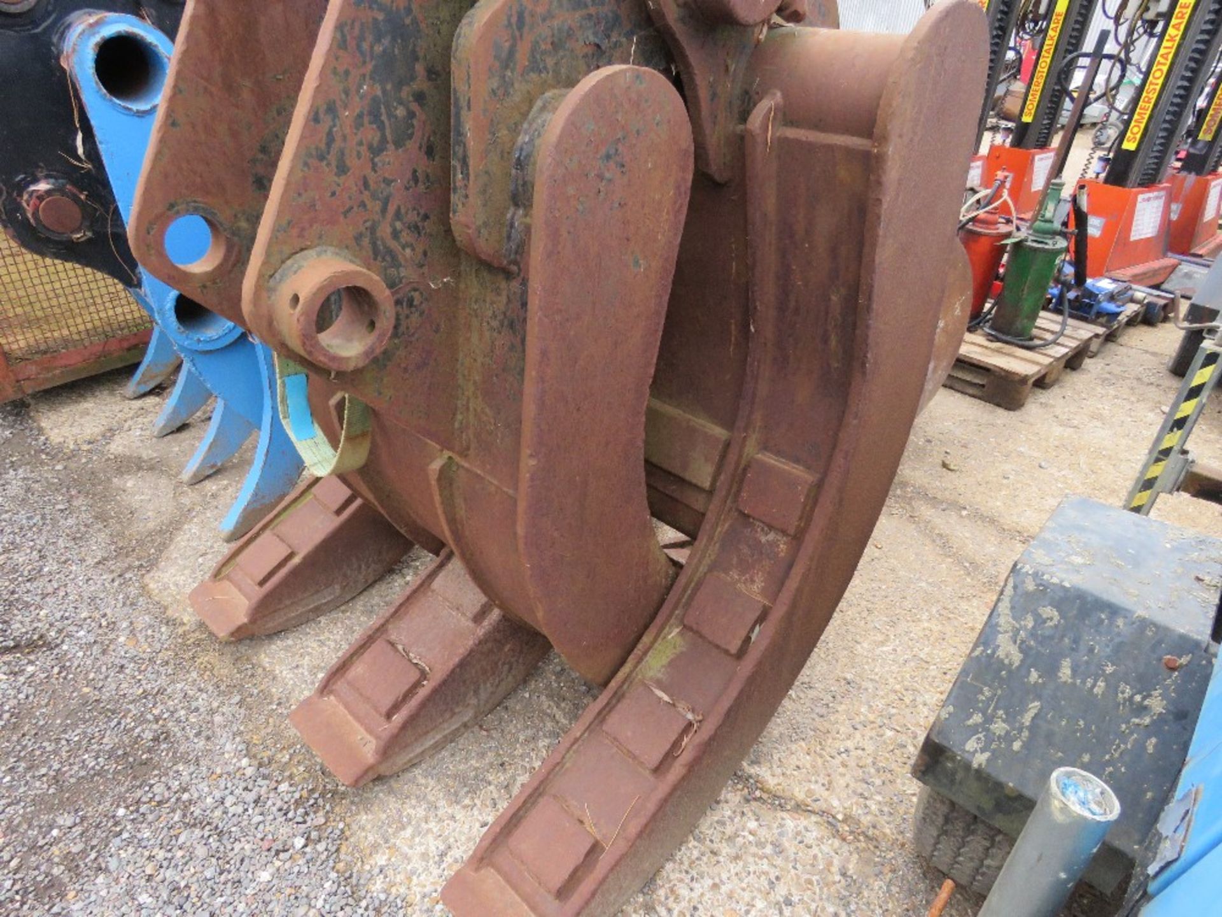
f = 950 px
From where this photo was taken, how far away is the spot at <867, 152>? Looks like 1.3 m.
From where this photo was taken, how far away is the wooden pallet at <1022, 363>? Looks like 3.1 m.
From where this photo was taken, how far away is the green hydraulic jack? Looks like 3.1 m.
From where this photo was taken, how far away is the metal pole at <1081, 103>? Looks like 2.9 m.
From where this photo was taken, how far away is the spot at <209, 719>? Looks like 1.8 m.
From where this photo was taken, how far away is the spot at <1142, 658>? Looks like 1.4 m.
